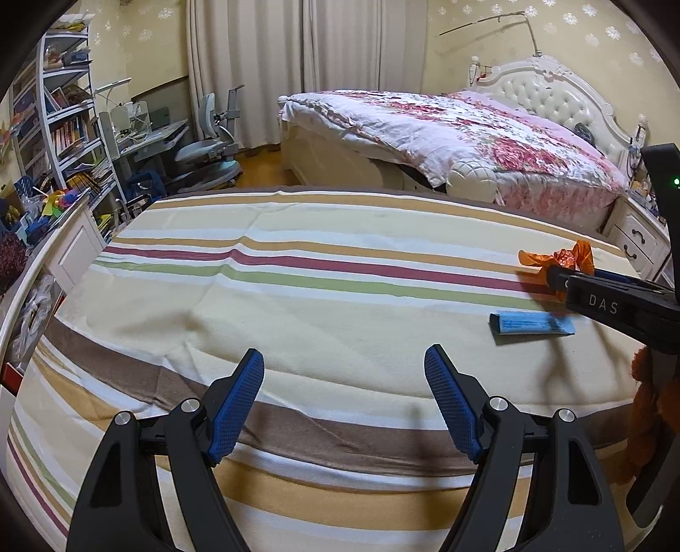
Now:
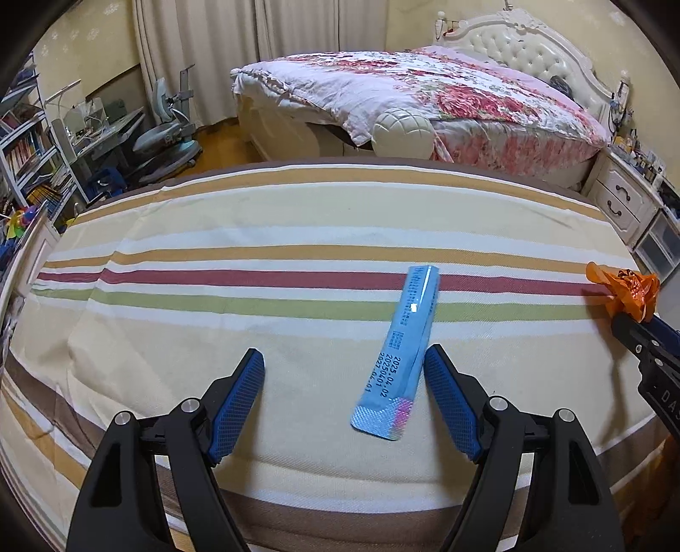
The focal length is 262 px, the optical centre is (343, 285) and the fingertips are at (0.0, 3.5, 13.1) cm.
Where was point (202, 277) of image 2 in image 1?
[370, 269]
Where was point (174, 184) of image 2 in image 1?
[292, 191]
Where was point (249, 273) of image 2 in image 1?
[414, 271]
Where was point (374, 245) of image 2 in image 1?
[491, 263]
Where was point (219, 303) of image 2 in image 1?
[396, 289]
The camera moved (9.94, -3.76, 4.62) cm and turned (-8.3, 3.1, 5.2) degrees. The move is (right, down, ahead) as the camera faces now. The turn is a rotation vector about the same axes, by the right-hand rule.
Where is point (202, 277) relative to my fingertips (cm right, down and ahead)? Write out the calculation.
Match in image 1: (370, 269)
Lens distortion: too large to triangulate
Estimated depth ≈ 15.1 cm
Right of the camera ≈ -9.1 cm
Down from the camera ≈ -0.5 cm
Offset = (right, down, depth) - fingertips = (-9.1, -0.5, 15.1) - (0.0, 3.5, 13.1) = (-9.1, -4.0, 2.0) cm
Is that point where the fingertips would close? no
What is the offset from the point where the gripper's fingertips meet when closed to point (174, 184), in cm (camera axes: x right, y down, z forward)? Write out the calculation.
Match in image 1: (292, 191)
Lens distortion: too large to triangulate
Estimated depth ≈ 23.2 cm
Right of the camera ≈ -19.0 cm
Down from the camera ≈ -11.3 cm
Offset = (right, down, depth) - fingertips = (-19.0, -11.3, 23.2) - (0.0, 3.5, 13.1) = (-19.0, -14.8, 10.1) cm
Is that point where the fingertips would close? no
